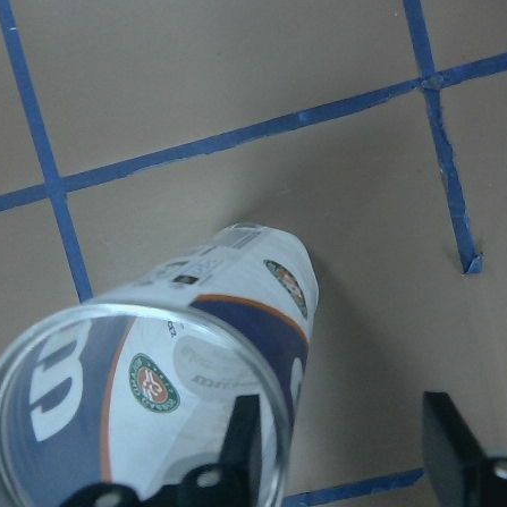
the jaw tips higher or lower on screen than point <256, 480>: Higher.
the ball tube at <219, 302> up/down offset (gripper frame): Up 3cm.
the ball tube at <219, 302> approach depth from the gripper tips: 2cm.
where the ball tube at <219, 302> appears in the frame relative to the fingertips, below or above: Above.
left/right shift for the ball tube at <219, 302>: Left 4cm.
